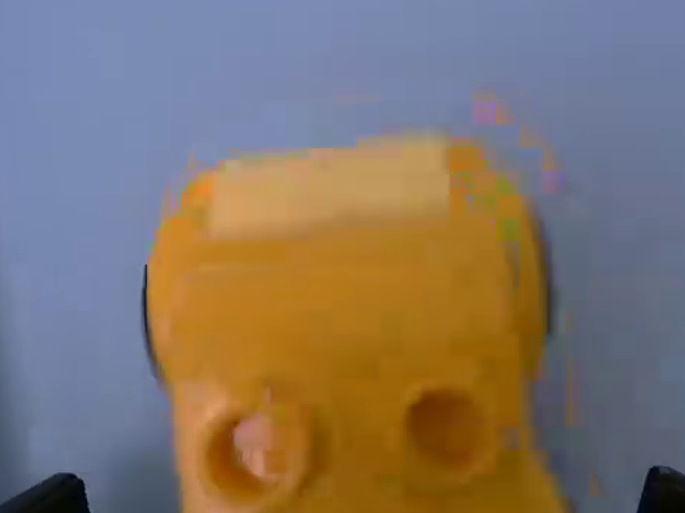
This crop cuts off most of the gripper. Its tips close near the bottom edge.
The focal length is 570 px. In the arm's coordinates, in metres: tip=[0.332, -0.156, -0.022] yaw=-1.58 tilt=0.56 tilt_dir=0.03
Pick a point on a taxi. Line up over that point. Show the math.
Taxi: at (348, 374)
Where the gripper would land: (362, 503)
Gap right in the image ≈ 0.000 m
Gap up in the image ≈ 0.023 m
Image right, in the arm's axes = (cos(yaw), sin(yaw)) = (cos(-1.58), sin(-1.58)) = (-0.009, -1.000)
Image up, in the arm's axes = (-sin(yaw), cos(yaw)) = (1.000, -0.009)
Move = gap right * image right + gap up * image up = 0.000 * (-0.009, -1.000) + 0.023 * (1.000, -0.009) = (0.023, 0.000) m
Goal = tip + move = (0.332, -0.156) + (0.023, 0.000) = (0.355, -0.156) m
Distance to move = sqrt(0.023^2 + 0.000^2) = 0.023 m
Lined up before moving (within 0.02 m)? 0.023 >= 0.02, so no
